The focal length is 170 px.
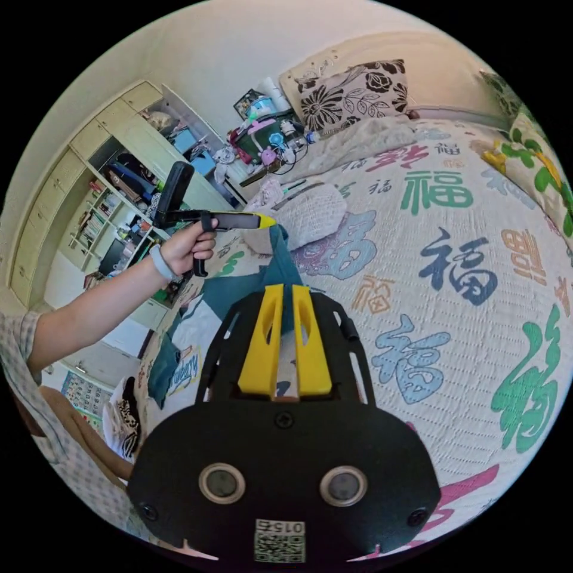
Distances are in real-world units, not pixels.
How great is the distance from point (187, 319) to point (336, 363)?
53.5 cm

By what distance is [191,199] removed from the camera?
69.87 inches

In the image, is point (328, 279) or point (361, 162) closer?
point (328, 279)

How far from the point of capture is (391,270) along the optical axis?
21.1cm

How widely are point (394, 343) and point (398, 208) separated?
0.839ft

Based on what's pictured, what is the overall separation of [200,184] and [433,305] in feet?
8.214

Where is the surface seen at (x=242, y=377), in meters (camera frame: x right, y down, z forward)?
(-0.018, 0.036, 0.062)

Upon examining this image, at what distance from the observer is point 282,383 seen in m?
0.210

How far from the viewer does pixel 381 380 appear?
0.487 ft

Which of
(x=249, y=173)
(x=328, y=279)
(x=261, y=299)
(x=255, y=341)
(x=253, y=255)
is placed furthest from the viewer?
(x=249, y=173)

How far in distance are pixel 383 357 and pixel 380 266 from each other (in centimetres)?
13.2

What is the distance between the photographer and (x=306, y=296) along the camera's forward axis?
0.345 feet

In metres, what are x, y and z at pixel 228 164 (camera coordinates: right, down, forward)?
(-0.525, -1.172, 1.264)

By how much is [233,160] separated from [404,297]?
1.735 metres

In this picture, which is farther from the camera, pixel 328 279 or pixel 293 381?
pixel 328 279

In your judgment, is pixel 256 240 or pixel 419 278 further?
pixel 256 240

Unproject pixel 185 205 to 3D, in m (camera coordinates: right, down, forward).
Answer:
(-1.281, -1.096, 1.790)

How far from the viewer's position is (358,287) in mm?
229

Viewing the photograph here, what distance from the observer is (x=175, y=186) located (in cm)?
20.6

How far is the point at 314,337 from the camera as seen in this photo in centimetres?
7.8

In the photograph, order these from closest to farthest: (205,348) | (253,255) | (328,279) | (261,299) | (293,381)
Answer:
(261,299), (293,381), (328,279), (205,348), (253,255)

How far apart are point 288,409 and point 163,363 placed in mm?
569

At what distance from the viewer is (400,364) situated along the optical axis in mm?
145
